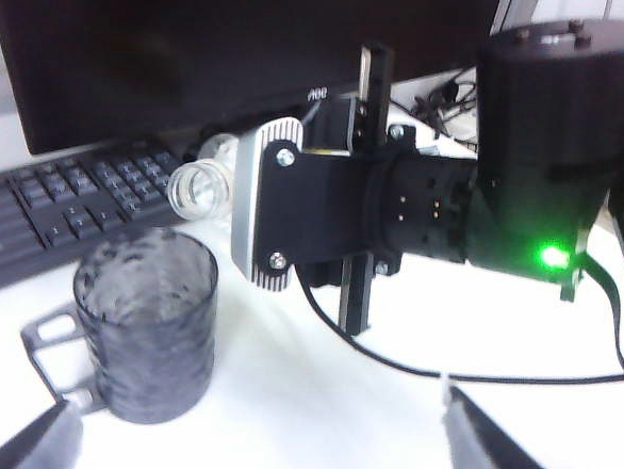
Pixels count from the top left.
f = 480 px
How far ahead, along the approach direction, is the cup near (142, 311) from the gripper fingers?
198 millimetres.
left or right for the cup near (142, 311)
Left.
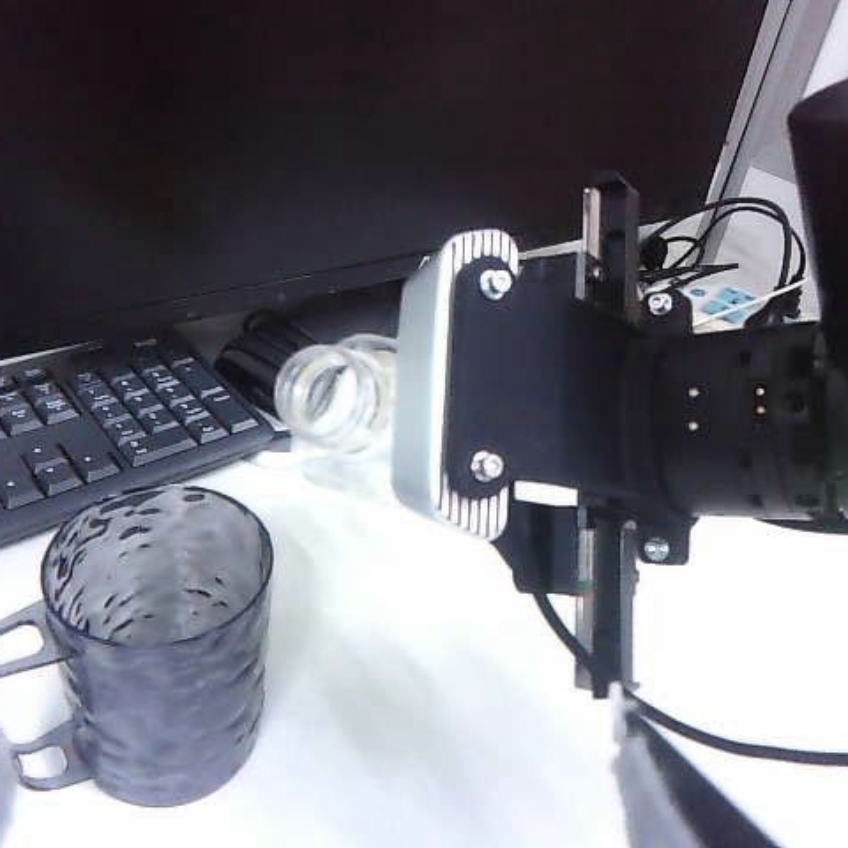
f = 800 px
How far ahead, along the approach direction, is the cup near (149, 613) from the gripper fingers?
197 millimetres.
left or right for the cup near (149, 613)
Left.
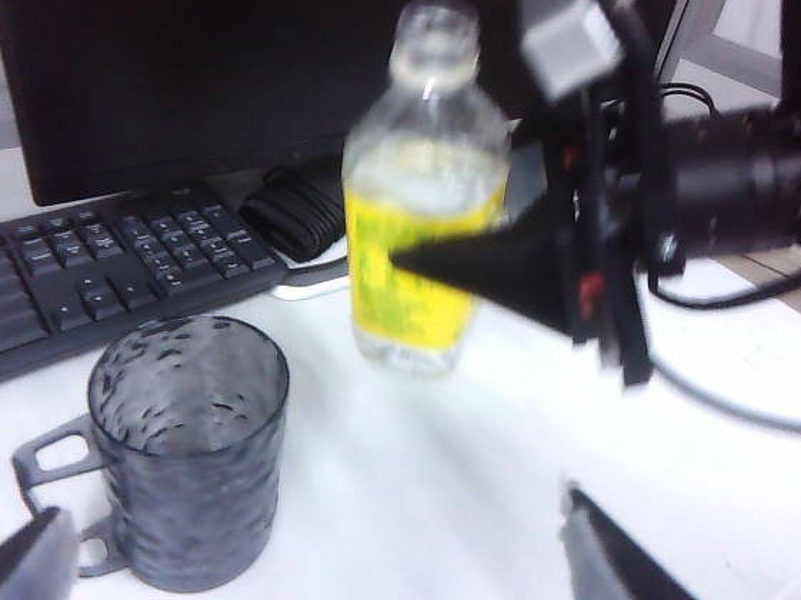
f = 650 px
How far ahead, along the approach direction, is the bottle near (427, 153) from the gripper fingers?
166 millimetres.
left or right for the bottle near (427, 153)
Right.
